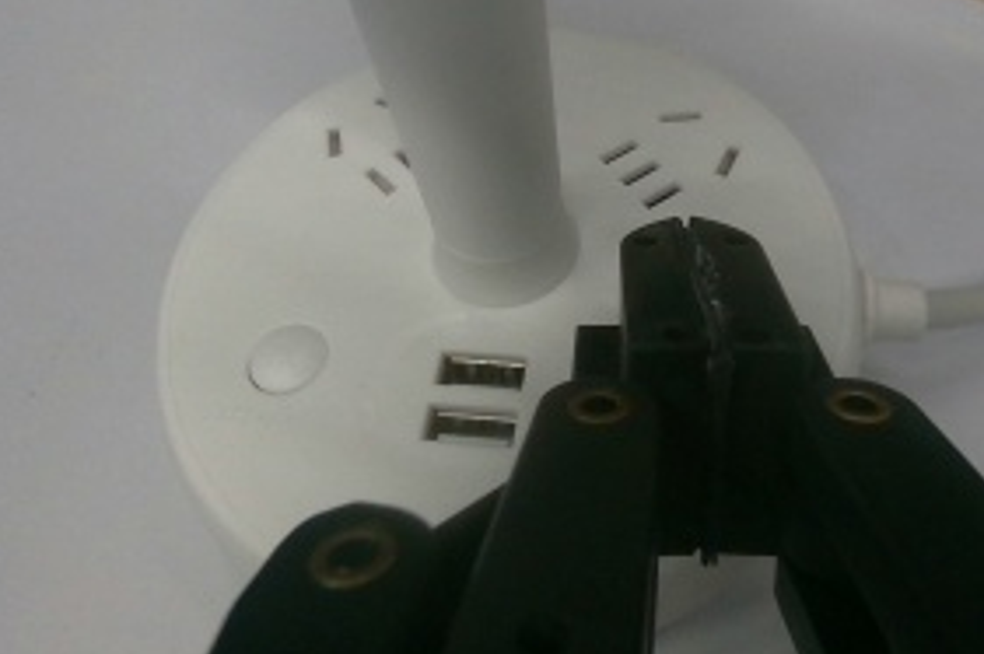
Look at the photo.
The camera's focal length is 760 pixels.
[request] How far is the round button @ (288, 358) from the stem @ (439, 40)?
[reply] roughly 6.0 centimeters
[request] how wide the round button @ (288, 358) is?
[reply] roughly 1.2 centimeters
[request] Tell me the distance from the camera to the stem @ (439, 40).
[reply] roughly 8.3 centimeters
